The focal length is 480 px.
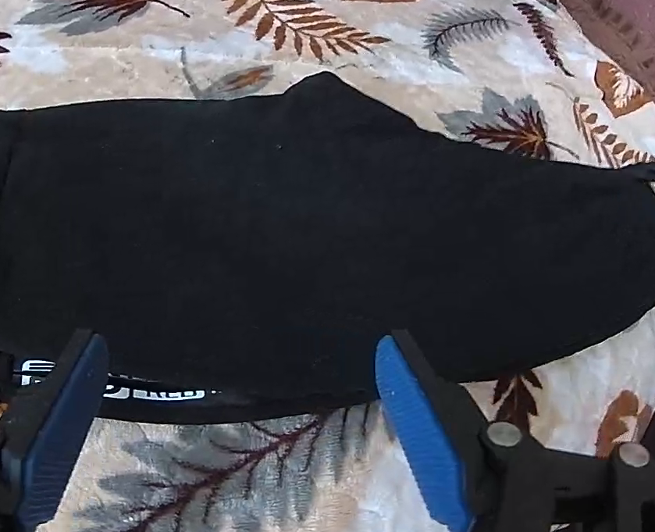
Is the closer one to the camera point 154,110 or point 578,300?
point 154,110

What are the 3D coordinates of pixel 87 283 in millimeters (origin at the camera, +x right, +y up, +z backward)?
(-103, -9, -189)

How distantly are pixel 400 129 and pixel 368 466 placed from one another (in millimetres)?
231

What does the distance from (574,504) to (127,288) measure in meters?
0.188

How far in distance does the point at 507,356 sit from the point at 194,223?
0.614 ft

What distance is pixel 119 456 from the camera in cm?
17.4

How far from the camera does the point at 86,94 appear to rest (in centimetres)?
27.5

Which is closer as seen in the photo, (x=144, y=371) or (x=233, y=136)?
(x=144, y=371)

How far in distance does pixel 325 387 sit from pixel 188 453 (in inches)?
2.59

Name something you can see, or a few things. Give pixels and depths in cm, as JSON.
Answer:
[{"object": "pants", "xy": [246, 233], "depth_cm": 24.1}, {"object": "leaf-print blanket", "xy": [167, 29], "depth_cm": 33.8}]

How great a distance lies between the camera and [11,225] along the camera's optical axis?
17.8 cm

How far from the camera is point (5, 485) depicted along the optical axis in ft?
0.198

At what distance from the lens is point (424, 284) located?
26.2 centimetres

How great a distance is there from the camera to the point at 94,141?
22.7cm

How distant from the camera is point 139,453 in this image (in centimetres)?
17.8

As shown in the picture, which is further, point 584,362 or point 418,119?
point 418,119

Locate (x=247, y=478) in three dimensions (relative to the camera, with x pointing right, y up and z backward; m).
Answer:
(-0.031, -0.092, -0.190)

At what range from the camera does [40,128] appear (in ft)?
0.700
